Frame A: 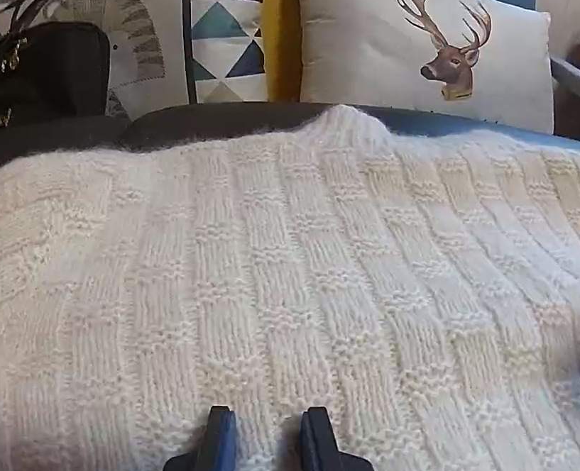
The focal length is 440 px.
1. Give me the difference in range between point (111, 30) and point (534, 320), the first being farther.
About 0.479m.
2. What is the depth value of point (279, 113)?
0.315m or so.
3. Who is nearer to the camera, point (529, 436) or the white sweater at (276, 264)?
Point (529, 436) sits closer.
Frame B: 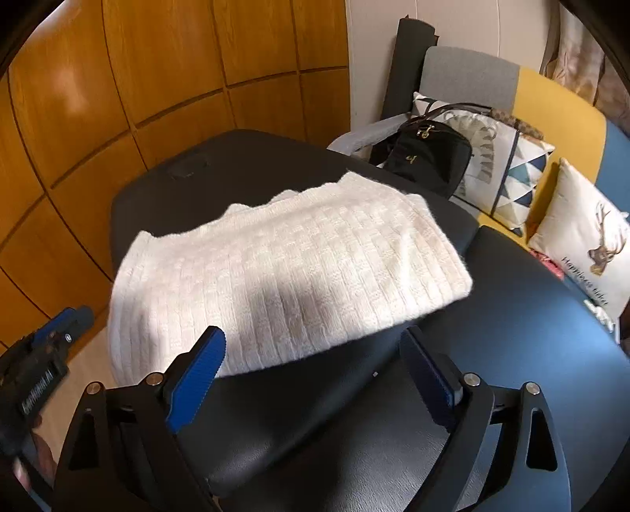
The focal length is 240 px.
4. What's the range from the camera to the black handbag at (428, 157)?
0.612m from the camera.
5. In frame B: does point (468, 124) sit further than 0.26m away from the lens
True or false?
true
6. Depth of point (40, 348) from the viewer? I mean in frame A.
Its depth is about 0.123m.
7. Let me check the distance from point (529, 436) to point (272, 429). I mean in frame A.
0.084m
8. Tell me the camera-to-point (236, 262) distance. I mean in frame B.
The depth is 0.284m.
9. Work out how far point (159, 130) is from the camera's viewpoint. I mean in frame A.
Its depth is about 0.295m.
